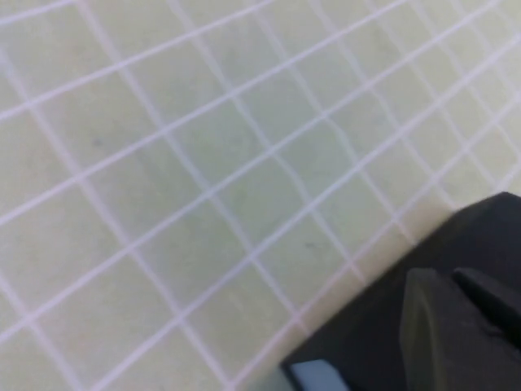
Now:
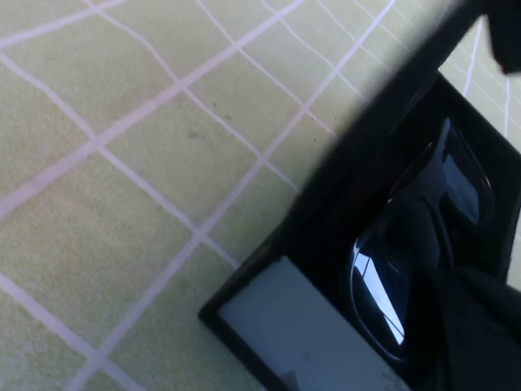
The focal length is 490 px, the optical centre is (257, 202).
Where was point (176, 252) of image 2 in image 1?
[292, 324]
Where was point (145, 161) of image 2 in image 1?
[285, 261]
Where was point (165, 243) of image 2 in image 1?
[287, 317]
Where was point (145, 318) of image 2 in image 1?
[269, 362]
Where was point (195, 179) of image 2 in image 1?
[312, 274]
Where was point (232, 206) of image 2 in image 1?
[331, 294]
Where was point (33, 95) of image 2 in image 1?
[233, 218]
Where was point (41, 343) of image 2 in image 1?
[221, 369]
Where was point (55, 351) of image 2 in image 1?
[226, 374]
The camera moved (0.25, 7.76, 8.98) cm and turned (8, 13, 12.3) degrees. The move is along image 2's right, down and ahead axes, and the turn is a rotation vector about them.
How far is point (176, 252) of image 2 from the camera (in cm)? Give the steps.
Same point in image 1: (292, 324)
Lens distortion: small
Without the rotation = (292, 324) rotated by (-8, -13, -12.3) degrees = (214, 401)
Shift in y = 401 - 252 = 149 px
Pixels from centre = 401 - 202 = 199 px
Depth = (focal length * move down - pixels from centre * move ahead) / shift = (490 * 7.76 - 199 * 8.98) / 149 = (3802.4 - 1787.02) / 149 = 2015.38 / 149 = 13.5 cm
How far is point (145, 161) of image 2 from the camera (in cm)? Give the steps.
Same point in image 1: (285, 261)
Lens distortion: small
Without the rotation = (285, 261) rotated by (-8, -13, -12.3) degrees = (193, 337)
Shift in y = 337 - 161 = 176 px
Pixels from centre = 337 - 202 = 135 px
Depth = (focal length * move down - pixels from centre * move ahead) / shift = (490 * 7.76 - 135 * 8.98) / 176 = (3802.4 - 1212.3) / 176 = 2590.1 / 176 = 14.7 cm
